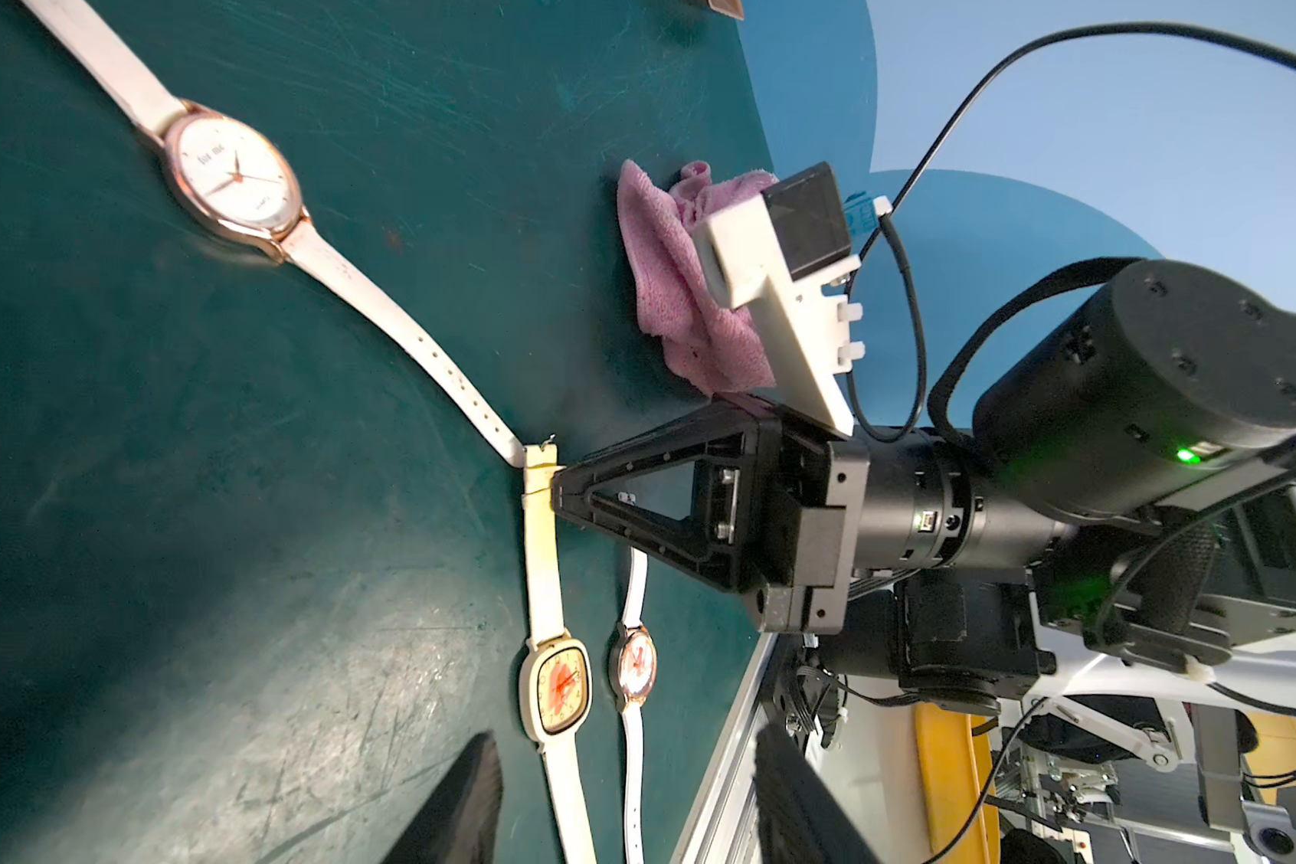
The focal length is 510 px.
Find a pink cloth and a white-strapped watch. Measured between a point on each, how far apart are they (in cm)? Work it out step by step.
Pink cloth: at (712, 345), depth ≈ 28.9 cm
White-strapped watch: at (227, 172), depth ≈ 13.1 cm
Difference across the image ≈ 15.0 cm
Depth difference = 28.9 − 13.1 = 15.8 cm
Total distance = √(difference across the image² + depth difference²) = √(15.0² + 15.8²) = 21.8 cm
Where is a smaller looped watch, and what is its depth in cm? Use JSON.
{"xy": [631, 661], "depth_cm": 23.8}
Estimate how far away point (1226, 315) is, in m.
0.153
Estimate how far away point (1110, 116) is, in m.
0.427
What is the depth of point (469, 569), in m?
0.183
